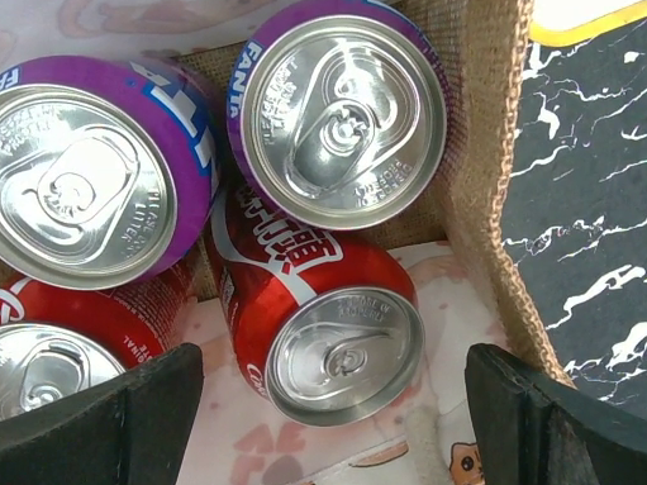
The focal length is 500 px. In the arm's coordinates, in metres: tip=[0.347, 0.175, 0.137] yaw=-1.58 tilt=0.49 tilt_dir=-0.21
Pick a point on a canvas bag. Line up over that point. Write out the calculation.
Canvas bag: at (477, 24)
Spot straight below the gripper: (333, 343)
Gap right in the picture ≈ 0.029 m
Gap up in the picture ≈ 0.086 m
Picture right, in the arm's axes = (cos(yaw), sin(yaw)) = (cos(-1.58), sin(-1.58)) = (-0.009, -1.000)
Picture up, in the arm's axes = (-sin(yaw), cos(yaw)) = (1.000, -0.009)
Move = gap right · picture right + gap up · picture up = 0.029 · (-0.009, -1.000) + 0.086 · (1.000, -0.009) = (0.086, -0.030) m
Goal = tip + move = (0.347, 0.175) + (0.086, -0.030) = (0.433, 0.145) m
Length of the move = √(0.086² + (-0.030)²) = 0.091 m
Lined up before the move (within 0.02 m)? 0.091 ≥ 0.02, so no
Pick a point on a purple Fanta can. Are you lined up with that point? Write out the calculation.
Purple Fanta can: at (86, 156)
Spot straight below the gripper: (333, 343)
Gap right in the picture ≈ -0.063 m
Gap up in the picture ≈ 0.056 m
Picture right, in the arm's axes = (cos(yaw), sin(yaw)) = (cos(-1.58), sin(-1.58)) = (-0.009, -1.000)
Picture up, in the arm's axes = (-sin(yaw), cos(yaw)) = (1.000, -0.009)
Move = gap right · picture right + gap up · picture up = -0.063 · (-0.009, -1.000) + 0.056 · (1.000, -0.009) = (0.057, 0.062) m
Goal = tip + move = (0.347, 0.175) + (0.057, 0.062) = (0.404, 0.237) m
Length of the move = √(0.057² + 0.062²) = 0.084 m
Lined up (within 0.02 m)? 0.084 ≥ 0.02, so no
